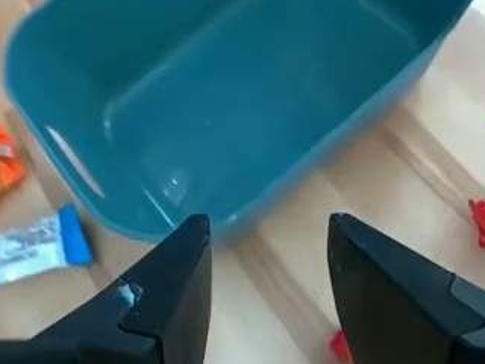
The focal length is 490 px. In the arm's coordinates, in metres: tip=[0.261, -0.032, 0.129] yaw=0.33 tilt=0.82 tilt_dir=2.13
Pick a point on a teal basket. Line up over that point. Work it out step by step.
Teal basket: pixel (253, 55)
Going straight down, the gripper lands at: (328, 314)
Error right in the picture ≈ -0.031 m
Error up in the picture ≈ 0.145 m
Picture right, in the arm's axes = (cos(yaw), sin(yaw)) = (cos(0.33), sin(0.33)) = (0.946, 0.324)
Picture up, in the arm's axes = (-sin(yaw), cos(yaw)) = (-0.324, 0.946)
Move = error right * picture right + error up * picture up = -0.031 * (0.946, 0.324) + 0.145 * (-0.324, 0.946) = (-0.076, 0.127) m
Target = tip + move = (0.261, -0.032) + (-0.076, 0.127) = (0.185, 0.095) m
Distance to move = sqrt((-0.076)^2 + 0.127^2) = 0.148 m
Lined up before the move (within 0.02 m)? 0.148 >= 0.02, so no
